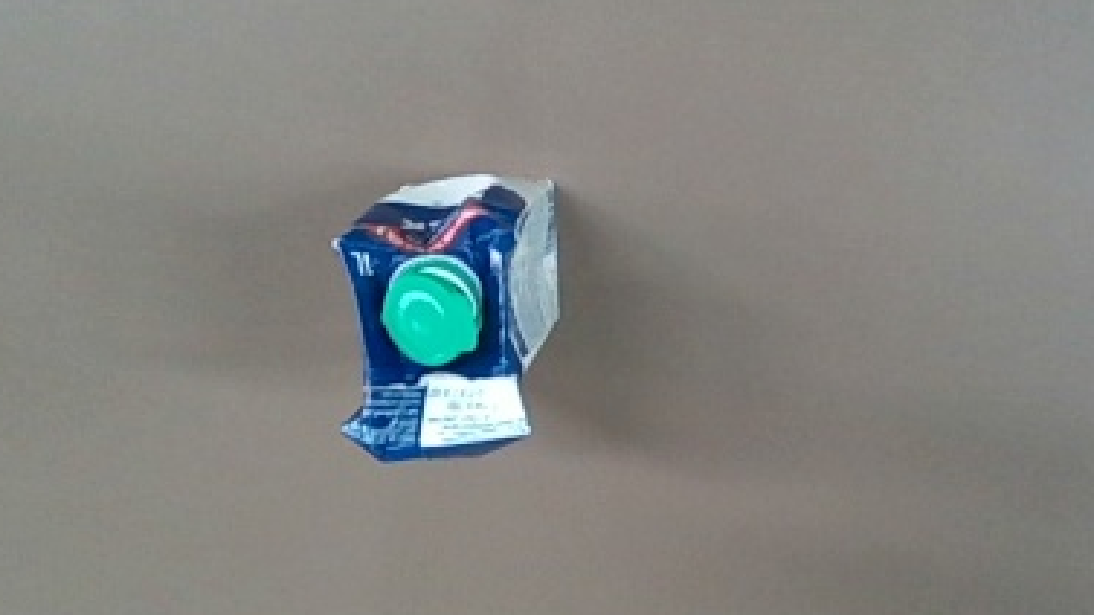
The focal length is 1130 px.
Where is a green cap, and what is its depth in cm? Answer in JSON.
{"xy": [436, 300], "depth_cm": 35.5}
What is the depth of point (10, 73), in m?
0.537
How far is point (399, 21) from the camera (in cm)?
53.1
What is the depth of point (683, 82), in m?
0.535
